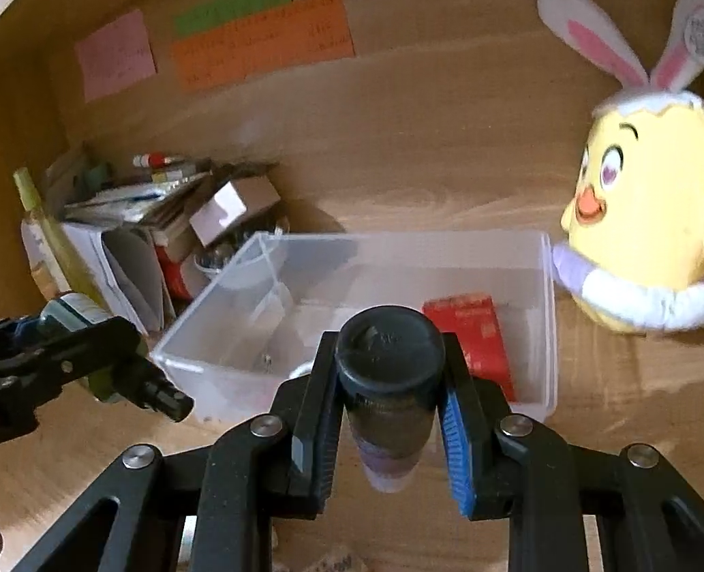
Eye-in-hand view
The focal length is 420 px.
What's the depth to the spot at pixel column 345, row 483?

252mm, roughly.

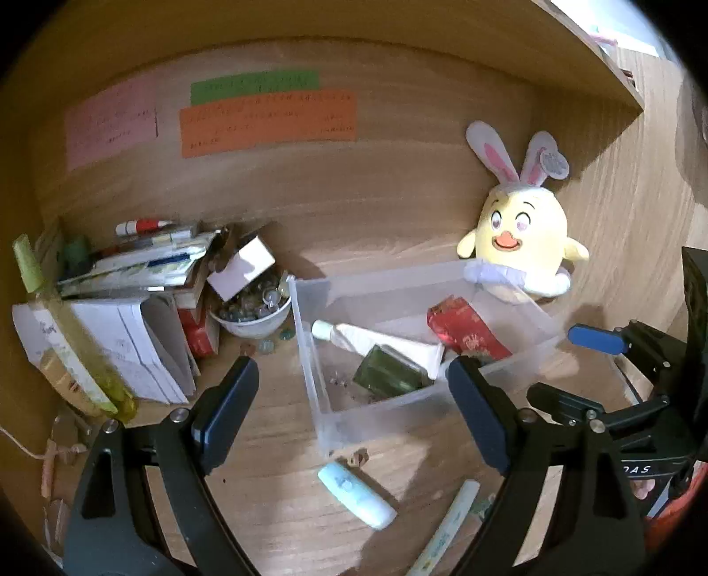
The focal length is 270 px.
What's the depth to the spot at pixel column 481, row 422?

76mm, roughly.

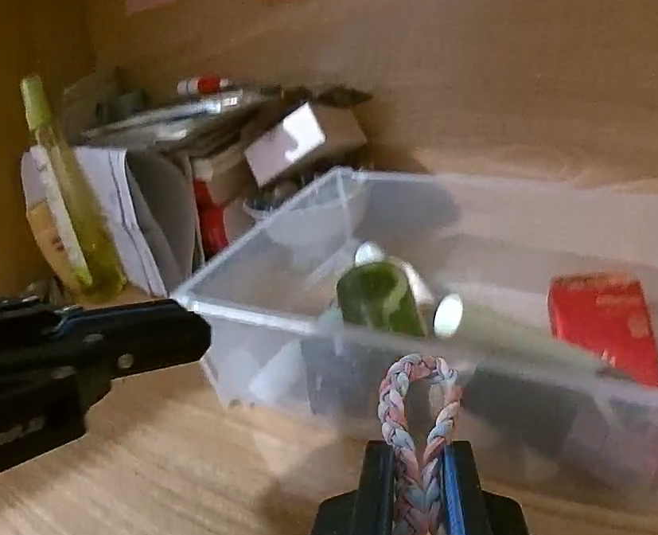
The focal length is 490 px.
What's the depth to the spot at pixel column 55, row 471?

256mm, roughly.

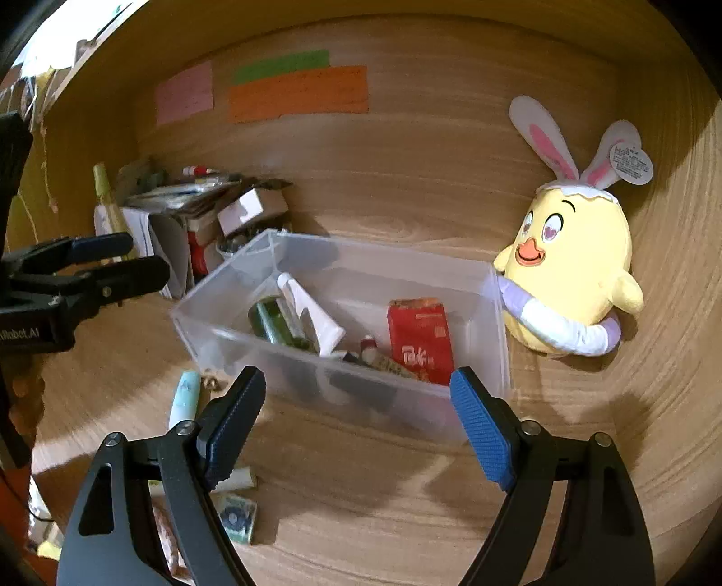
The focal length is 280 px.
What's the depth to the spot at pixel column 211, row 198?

316mm, roughly.

